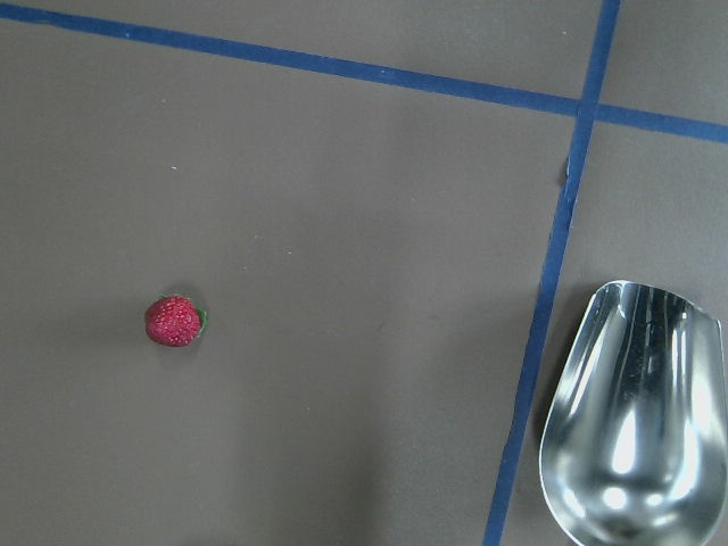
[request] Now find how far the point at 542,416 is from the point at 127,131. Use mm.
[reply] roughly 311 mm
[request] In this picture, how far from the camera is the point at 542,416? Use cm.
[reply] roughly 31.6 cm
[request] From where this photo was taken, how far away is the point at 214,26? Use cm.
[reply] roughly 32.7 cm
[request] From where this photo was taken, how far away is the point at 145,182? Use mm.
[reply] roughly 333 mm
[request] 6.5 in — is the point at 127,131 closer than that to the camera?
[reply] no
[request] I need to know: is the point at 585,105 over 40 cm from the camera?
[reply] no
